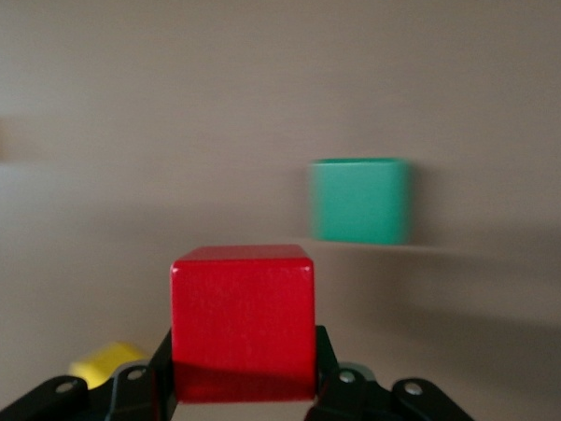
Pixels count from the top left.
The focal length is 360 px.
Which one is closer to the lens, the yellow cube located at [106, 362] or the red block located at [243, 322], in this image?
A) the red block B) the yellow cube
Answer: A
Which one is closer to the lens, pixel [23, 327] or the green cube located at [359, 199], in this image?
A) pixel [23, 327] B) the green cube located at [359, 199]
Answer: B
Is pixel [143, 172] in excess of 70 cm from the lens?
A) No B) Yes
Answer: A
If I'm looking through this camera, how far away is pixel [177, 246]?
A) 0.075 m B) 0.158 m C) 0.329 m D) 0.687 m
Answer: C
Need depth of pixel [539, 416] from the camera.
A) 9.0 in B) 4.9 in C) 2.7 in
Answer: A
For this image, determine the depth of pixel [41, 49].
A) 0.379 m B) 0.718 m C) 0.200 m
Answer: A
